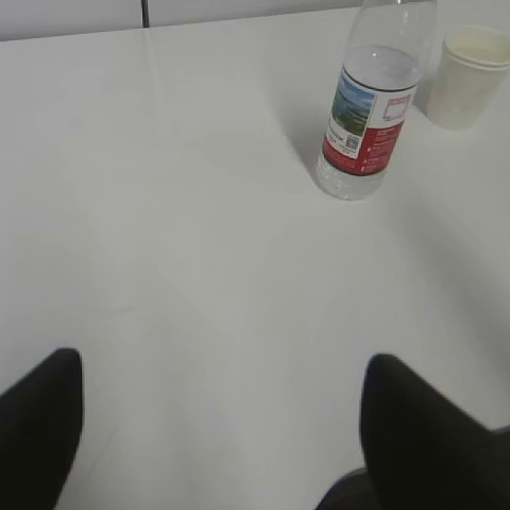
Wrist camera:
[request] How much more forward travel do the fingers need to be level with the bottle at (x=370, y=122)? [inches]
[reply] Approx. 12.5in.
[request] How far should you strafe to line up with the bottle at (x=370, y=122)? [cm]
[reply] 11.5cm to the right.
